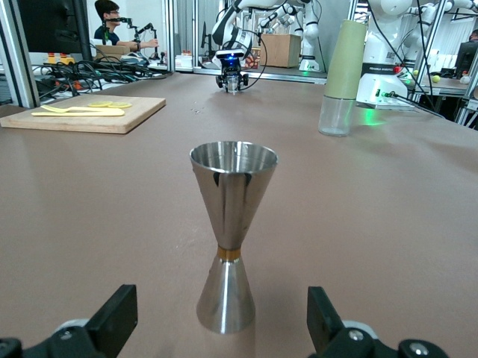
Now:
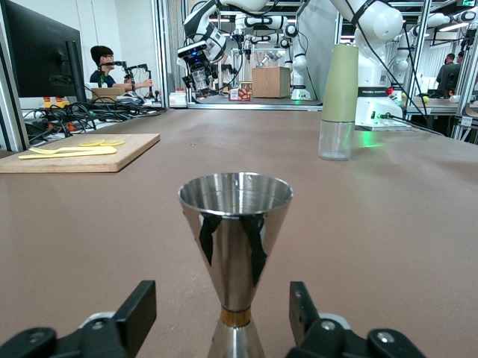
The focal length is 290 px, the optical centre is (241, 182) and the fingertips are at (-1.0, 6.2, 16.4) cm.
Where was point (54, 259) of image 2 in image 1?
[73, 208]
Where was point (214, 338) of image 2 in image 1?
[211, 270]
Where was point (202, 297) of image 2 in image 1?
[201, 245]
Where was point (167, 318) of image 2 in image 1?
[172, 259]
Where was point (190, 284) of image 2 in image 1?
[191, 235]
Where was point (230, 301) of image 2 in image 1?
[225, 241]
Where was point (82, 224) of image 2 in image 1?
[96, 179]
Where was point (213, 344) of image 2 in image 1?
[209, 275]
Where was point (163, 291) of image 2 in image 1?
[169, 239]
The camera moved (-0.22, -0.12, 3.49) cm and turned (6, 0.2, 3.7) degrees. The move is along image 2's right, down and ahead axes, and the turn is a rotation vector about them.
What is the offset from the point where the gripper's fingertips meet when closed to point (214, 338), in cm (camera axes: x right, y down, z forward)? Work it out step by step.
Match in image 1: (211, 270)
Lens distortion: small
With the camera's turn undone = (211, 270) rotated by (-6, -0.2, -3.7) degrees = (216, 306)
Disparity in y = 306 - 338 = -32 px
Pixels from centre = 306 - 182 = 124 px
Depth = (focal length * move down - pixels from centre * move ahead) / disparity = (290 * (-0.12) - 124 * 3.49) / (-32) = (-34.8 - 432.76) / (-32) = -467.56 / (-32) = 14.6 cm
Right of the camera = (x - centre x) * depth / focal length = (214 - 241) * 14.6 / 290 = -1.4 cm
Down from the camera = (y - centre y) * depth / focal length = (338 - 182) * 14.6 / 290 = 7.9 cm
Offset = (right, down, depth) - fingertips = (-1.4, 7.9, 14.6) - (-1.0, 6.2, 16.4) = (-0.4, 1.7, -1.8) cm
Between the fingers? maybe
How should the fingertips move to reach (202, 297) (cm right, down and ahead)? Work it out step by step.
Match in image 1: (201, 245)
Lens distortion: small
With the camera's turn undone = (201, 245) rotated by (-6, -0.2, -3.7) degrees = (204, 280)
Disparity in y = 280 - 297 = -17 px
Pixels from centre = 280 - 182 = 98 px
Depth = (focal length * move down - pixels from centre * move ahead) / disparity = (290 * (-0.12) - 98 * 3.49) / (-17) = (-34.8 - 342.02) / (-17) = -376.82 / (-17) = 22.2 cm
Right of the camera = (x - centre x) * depth / focal length = (202 - 241) * 22.2 / 290 = -3.0 cm
Down from the camera = (y - centre y) * depth / focal length = (297 - 182) * 22.2 / 290 = 8.8 cm
Offset = (right, down, depth) - fingertips = (-3.0, 8.8, 22.2) - (-1.0, 6.2, 16.4) = (-2.0, 2.6, 5.8) cm
Between the fingers? no
